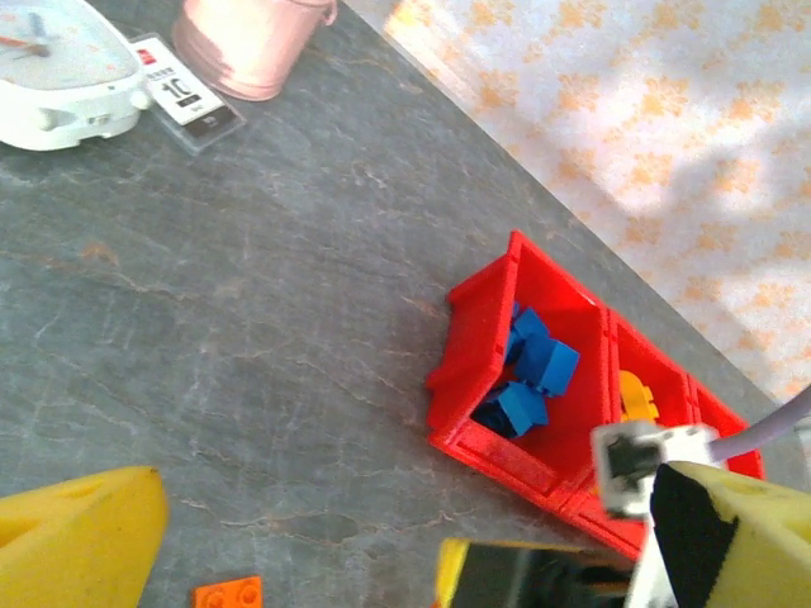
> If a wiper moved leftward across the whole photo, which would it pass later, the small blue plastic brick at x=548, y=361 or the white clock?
the white clock
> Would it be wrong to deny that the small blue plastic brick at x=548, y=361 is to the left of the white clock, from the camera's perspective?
no
